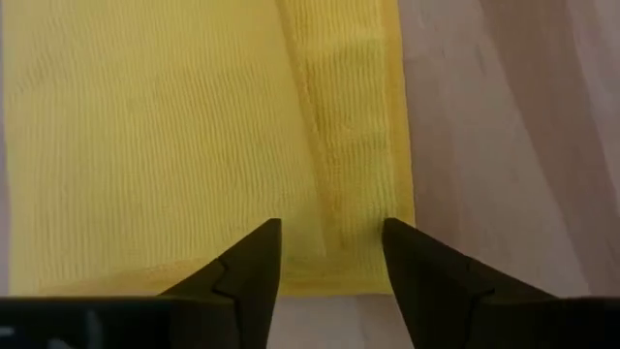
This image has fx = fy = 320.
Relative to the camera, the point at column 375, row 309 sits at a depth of 5 inches.
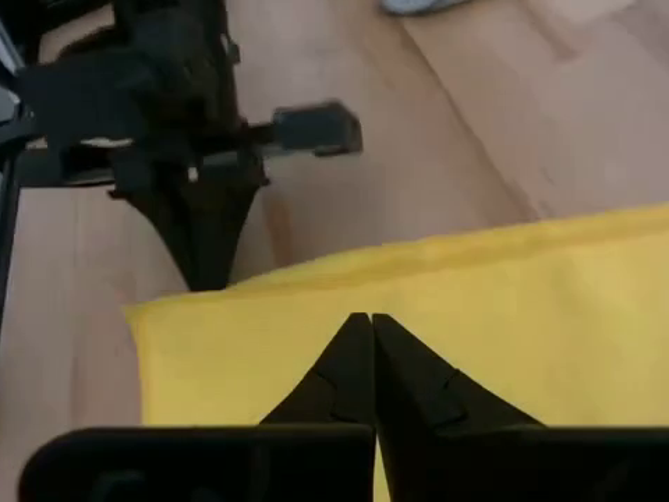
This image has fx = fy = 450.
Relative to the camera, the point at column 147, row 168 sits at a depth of 9 inches.
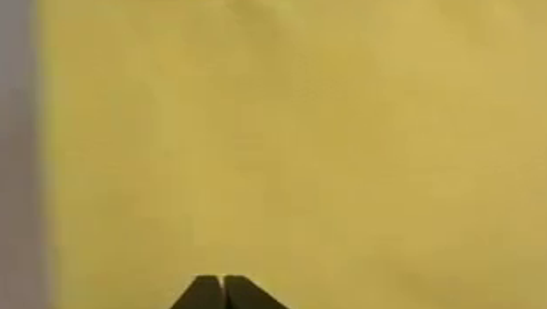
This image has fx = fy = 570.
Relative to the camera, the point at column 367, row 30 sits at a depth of 8 inches.
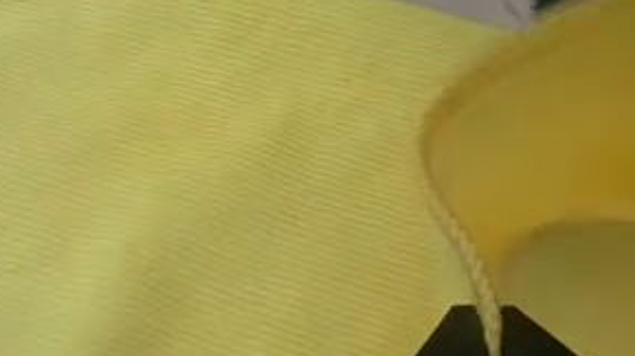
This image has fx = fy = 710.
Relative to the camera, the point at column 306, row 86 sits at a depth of 8 inches.
